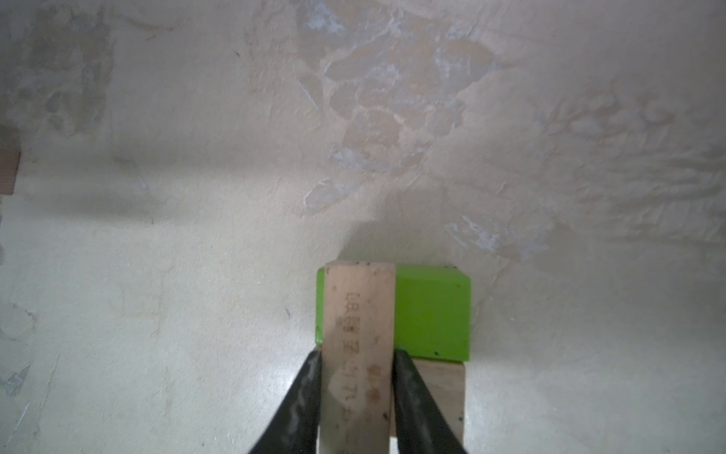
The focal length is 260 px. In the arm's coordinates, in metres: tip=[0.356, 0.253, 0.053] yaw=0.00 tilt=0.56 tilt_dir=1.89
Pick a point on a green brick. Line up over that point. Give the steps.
Green brick: at (432, 314)
Going straight down, the gripper lands at: (356, 369)
Gap right in the image ≈ 0.028 m
Gap up in the image ≈ 0.018 m
Image right, in the arm's axes = (cos(yaw), sin(yaw)) = (cos(0.00), sin(0.00)) = (1.000, 0.000)
Image up, in the arm's axes = (-sin(yaw), cos(yaw)) = (0.000, 1.000)
Move = gap right × image right + gap up × image up = 0.028 × (1.000, 0.000) + 0.018 × (0.000, 1.000) = (0.028, 0.018) m
Target = tip + move = (0.356, 0.253) + (0.028, 0.018) = (0.384, 0.271) m
Distance to move = √(0.028² + 0.018²) = 0.033 m
Lined up before the move (within 0.02 m)? 0.033 ≥ 0.02, so no
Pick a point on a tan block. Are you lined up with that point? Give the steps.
Tan block: at (441, 388)
Going straight down, the gripper lands at: (356, 369)
Gap right in the image ≈ 0.031 m
Gap up in the image ≈ -0.007 m
Image right, in the arm's axes = (cos(yaw), sin(yaw)) = (cos(0.00), sin(0.00)) = (1.000, 0.000)
Image up, in the arm's axes = (-sin(yaw), cos(yaw)) = (0.000, 1.000)
Move = gap right × image right + gap up × image up = 0.031 × (1.000, 0.000) + (-0.007) × (0.000, 1.000) = (0.031, -0.007) m
Target = tip + move = (0.356, 0.253) + (0.031, -0.007) = (0.387, 0.246) m
Distance to move = √(0.031² + (-0.007)²) = 0.032 m
Lined up (within 0.02 m)? 0.032 ≥ 0.02, so no
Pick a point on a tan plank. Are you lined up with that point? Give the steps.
Tan plank: at (360, 314)
Going straight down, the gripper lands at: (356, 369)
Gap right in the image ≈ 0.004 m
Gap up in the image ≈ 0.021 m
Image right, in the arm's axes = (cos(yaw), sin(yaw)) = (cos(0.00), sin(0.00)) = (1.000, 0.000)
Image up, in the arm's axes = (-sin(yaw), cos(yaw)) = (0.000, 1.000)
Move = gap right × image right + gap up × image up = 0.004 × (1.000, 0.000) + 0.021 × (0.000, 1.000) = (0.004, 0.021) m
Target = tip + move = (0.356, 0.253) + (0.004, 0.021) = (0.360, 0.274) m
Distance to move = √(0.004² + 0.021²) = 0.021 m
Lined up (within 0.02 m)? 0.021 ≥ 0.02, so no
